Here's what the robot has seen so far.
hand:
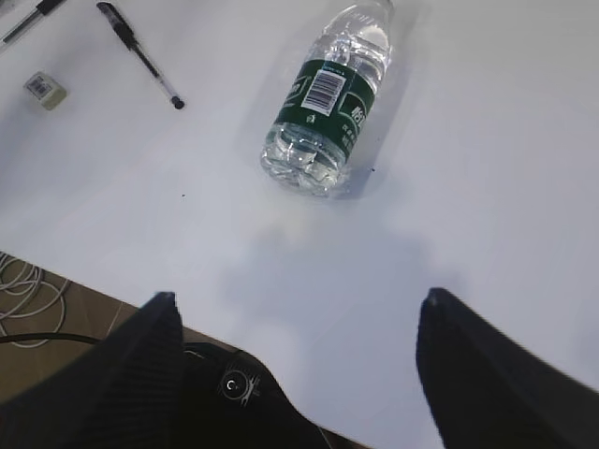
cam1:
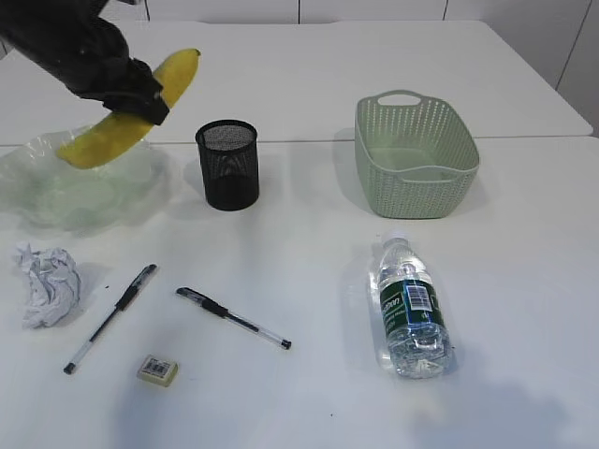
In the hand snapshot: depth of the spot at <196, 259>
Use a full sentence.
Relative to the camera, the spot at <196, 259> sits at a depth of 355mm.
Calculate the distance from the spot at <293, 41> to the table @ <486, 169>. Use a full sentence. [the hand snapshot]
The real-world distance between the spot at <293, 41> and the table @ <486, 169> is approximately 198mm.
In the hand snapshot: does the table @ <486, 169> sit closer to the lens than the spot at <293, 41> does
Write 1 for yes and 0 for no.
1
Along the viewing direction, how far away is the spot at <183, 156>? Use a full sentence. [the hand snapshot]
The distance from the camera to the spot at <183, 156> comes out to 386mm.
